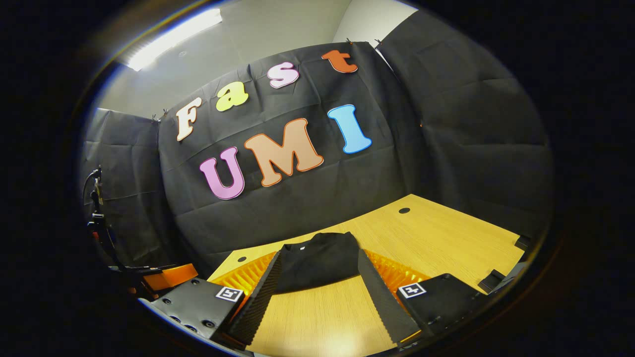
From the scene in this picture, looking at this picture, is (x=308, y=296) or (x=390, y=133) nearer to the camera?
(x=308, y=296)

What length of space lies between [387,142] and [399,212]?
436 millimetres

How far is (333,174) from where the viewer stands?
828 mm

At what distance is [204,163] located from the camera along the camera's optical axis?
81.6 cm

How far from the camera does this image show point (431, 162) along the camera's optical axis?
0.855 metres

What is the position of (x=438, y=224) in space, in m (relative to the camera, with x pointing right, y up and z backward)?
(0.440, -0.122, -0.445)

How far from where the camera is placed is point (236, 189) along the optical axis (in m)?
0.841

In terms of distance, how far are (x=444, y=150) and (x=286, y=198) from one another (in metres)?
1.006

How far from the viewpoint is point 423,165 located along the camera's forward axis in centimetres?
83.4

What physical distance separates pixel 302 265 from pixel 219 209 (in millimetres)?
641

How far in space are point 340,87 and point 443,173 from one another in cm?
87.6

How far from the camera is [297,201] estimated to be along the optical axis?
850 mm

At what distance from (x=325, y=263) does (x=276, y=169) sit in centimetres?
56.5

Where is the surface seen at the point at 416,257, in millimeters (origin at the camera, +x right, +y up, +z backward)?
(289, -202, -361)

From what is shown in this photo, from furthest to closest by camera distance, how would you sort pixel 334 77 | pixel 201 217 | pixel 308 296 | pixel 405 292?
pixel 201 217 → pixel 334 77 → pixel 308 296 → pixel 405 292

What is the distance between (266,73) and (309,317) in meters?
1.295

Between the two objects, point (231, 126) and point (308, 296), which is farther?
point (231, 126)

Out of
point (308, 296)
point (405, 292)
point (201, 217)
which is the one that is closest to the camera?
point (405, 292)

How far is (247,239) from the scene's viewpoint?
886 millimetres

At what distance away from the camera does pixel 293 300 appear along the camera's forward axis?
0.363m

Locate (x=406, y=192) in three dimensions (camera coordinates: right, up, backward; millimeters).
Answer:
(541, 13, -850)

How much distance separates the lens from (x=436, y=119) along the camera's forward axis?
0.682 meters

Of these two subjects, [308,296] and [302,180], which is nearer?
[308,296]
